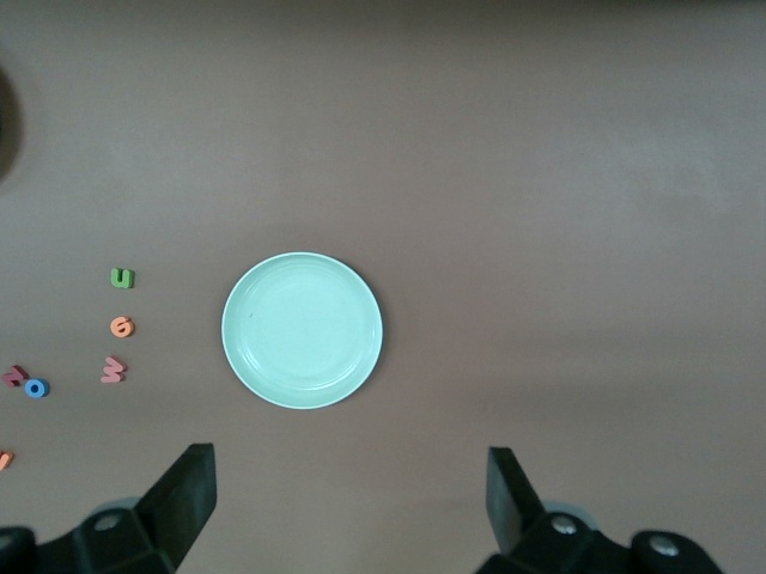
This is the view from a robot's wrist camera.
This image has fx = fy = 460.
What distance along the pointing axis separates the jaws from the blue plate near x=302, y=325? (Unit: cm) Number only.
42.8
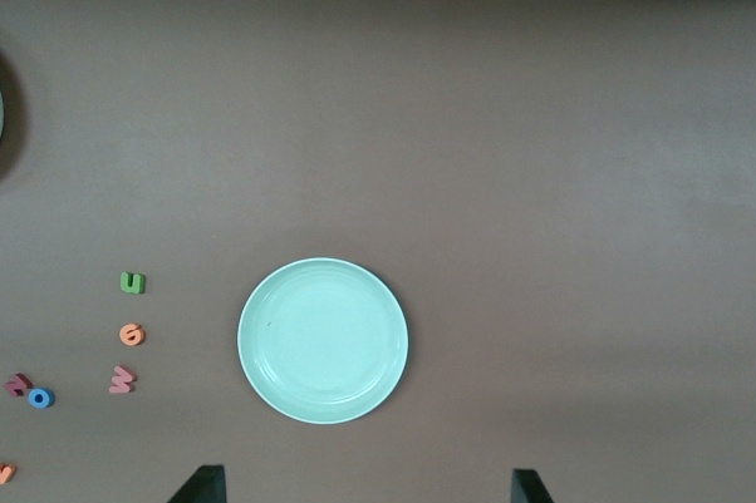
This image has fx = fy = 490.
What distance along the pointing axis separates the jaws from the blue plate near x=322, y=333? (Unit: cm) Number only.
42.3
